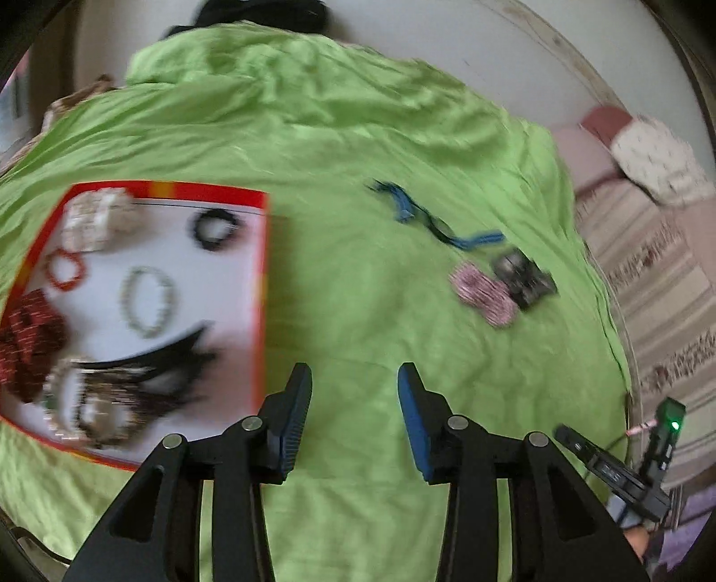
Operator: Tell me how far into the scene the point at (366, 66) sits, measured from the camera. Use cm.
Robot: Its depth is about 38.5 centimetres.
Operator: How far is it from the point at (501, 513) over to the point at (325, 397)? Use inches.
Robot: It comes to 8.1 inches.
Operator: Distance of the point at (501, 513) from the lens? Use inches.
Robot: 6.8 inches.
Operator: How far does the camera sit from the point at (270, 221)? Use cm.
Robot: Around 28.1 centimetres.
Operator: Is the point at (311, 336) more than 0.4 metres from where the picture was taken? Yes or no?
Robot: no
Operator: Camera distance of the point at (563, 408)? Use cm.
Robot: Somewhere near 27.3 centimetres.
